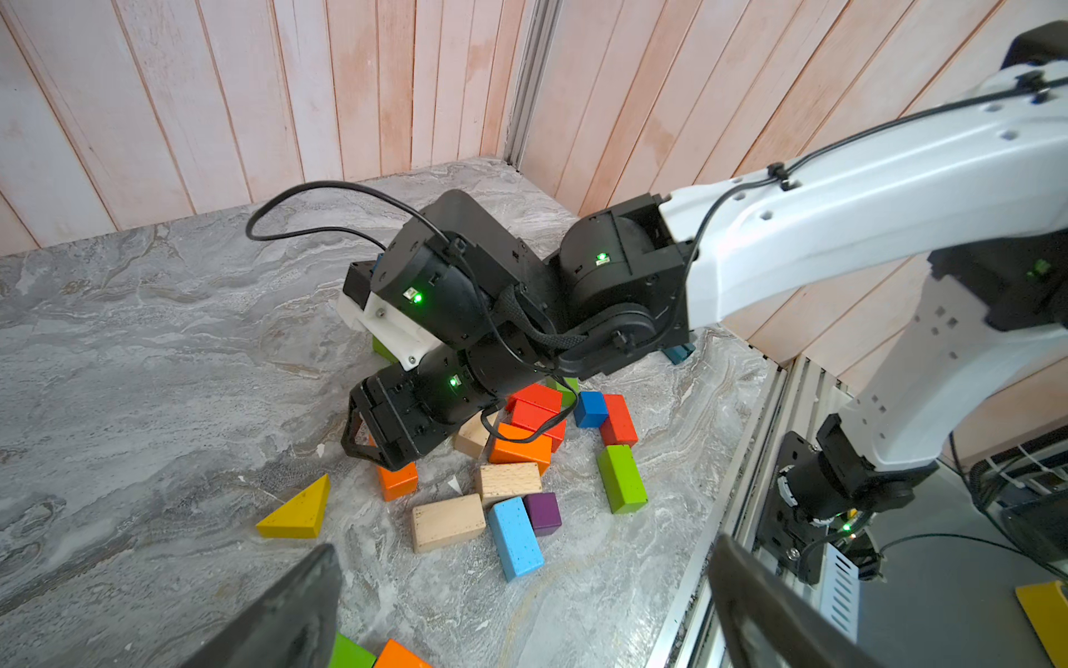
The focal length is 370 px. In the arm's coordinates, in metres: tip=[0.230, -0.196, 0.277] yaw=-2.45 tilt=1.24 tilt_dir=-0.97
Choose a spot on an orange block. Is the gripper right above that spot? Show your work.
Orange block: at (509, 453)
Spot straight below the gripper: (438, 664)
Error right in the image ≈ 0.044 m
Error up in the image ≈ 0.150 m
Image right, in the arm's axes = (cos(yaw), sin(yaw)) = (cos(-2.45), sin(-2.45)) = (-0.770, -0.638)
Image up, in the arm's axes = (-sin(yaw), cos(yaw)) = (0.638, -0.770)
Move = error right × image right + error up × image up = 0.044 × (-0.770, -0.638) + 0.150 × (0.638, -0.770) = (0.062, -0.144) m
Target = tip + move = (0.230, -0.196) + (0.062, -0.144) = (0.292, -0.340) m
Length of the move = √(0.062² + (-0.144)²) = 0.157 m
Lined up (within 0.02 m)? 0.157 ≥ 0.02, so no
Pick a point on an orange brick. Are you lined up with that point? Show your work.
Orange brick: at (398, 483)
Spot straight below the gripper: (438, 664)
Error right in the image ≈ -0.054 m
Error up in the image ≈ 0.112 m
Image right, in the arm's axes = (cos(yaw), sin(yaw)) = (cos(-2.45), sin(-2.45)) = (-0.770, -0.638)
Image up, in the arm's axes = (-sin(yaw), cos(yaw)) = (0.638, -0.770)
Move = error right × image right + error up × image up = -0.054 × (-0.770, -0.638) + 0.112 × (0.638, -0.770) = (0.113, -0.052) m
Target = tip + move = (0.230, -0.196) + (0.113, -0.052) = (0.343, -0.248) m
Length of the move = √(0.113² + (-0.052)²) = 0.124 m
Lined up (within 0.02 m)? 0.124 ≥ 0.02, so no
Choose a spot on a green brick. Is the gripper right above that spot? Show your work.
Green brick: at (621, 476)
Spot straight below the gripper: (438, 664)
Error right in the image ≈ 0.162 m
Error up in the image ≈ 0.142 m
Image right, in the arm's axes = (cos(yaw), sin(yaw)) = (cos(-2.45), sin(-2.45)) = (-0.770, -0.638)
Image up, in the arm's axes = (-sin(yaw), cos(yaw)) = (0.638, -0.770)
Move = error right × image right + error up × image up = 0.162 × (-0.770, -0.638) + 0.142 × (0.638, -0.770) = (-0.034, -0.213) m
Target = tip + move = (0.230, -0.196) + (-0.034, -0.213) = (0.196, -0.409) m
Length of the move = √((-0.034)² + (-0.213)²) = 0.216 m
Lined up (within 0.02 m)? 0.216 ≥ 0.02, so no
